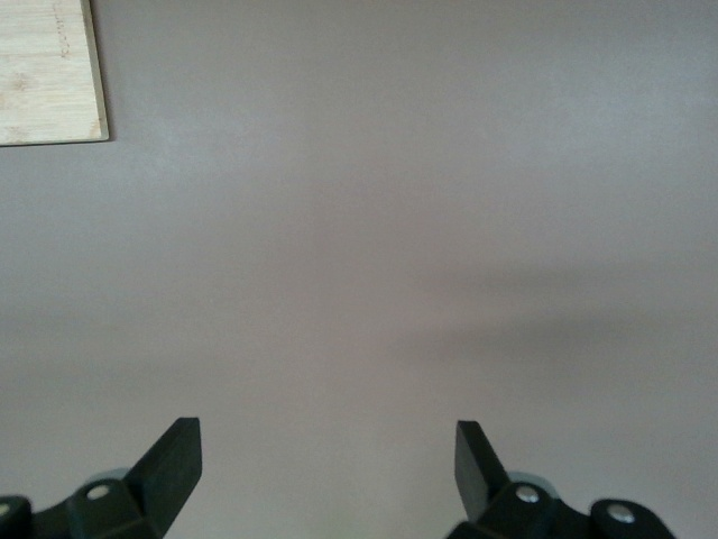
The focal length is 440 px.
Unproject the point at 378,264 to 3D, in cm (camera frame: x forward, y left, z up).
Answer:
(54.4, -2.1, 0.9)

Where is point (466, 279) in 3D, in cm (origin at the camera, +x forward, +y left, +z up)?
(54.9, -13.2, -1.0)

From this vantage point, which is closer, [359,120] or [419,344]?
[359,120]

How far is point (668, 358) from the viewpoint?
574mm

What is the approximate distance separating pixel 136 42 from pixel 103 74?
0.053m

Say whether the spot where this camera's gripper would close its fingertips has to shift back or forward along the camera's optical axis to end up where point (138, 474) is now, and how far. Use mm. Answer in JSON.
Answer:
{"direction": "back", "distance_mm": 49}

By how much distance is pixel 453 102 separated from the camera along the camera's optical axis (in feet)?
1.671

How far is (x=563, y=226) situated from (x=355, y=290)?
27.2 cm

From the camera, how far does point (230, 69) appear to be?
0.498 metres

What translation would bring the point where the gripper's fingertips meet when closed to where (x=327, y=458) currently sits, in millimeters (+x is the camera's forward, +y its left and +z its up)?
(429, 37, -197)

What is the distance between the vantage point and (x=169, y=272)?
1.775 feet

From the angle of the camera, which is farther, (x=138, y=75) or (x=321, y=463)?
(x=321, y=463)

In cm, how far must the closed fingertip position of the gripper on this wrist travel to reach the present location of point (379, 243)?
38.8

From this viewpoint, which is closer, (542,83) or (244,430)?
(542,83)

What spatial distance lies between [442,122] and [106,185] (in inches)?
16.18

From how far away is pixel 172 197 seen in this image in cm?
52.4

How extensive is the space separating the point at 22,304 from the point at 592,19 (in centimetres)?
77.3

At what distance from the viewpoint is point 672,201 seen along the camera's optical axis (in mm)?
535

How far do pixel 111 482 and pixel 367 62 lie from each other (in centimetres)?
48.8

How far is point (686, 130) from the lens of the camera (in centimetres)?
52.0

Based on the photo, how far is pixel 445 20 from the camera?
492 millimetres

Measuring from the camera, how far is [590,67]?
50.5cm

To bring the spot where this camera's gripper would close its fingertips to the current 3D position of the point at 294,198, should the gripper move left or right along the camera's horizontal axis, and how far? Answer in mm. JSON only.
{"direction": "left", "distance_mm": 71}

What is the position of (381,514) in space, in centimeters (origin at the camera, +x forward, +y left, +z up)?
(61.1, -2.8, -34.5)

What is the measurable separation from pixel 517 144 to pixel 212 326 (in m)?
0.441
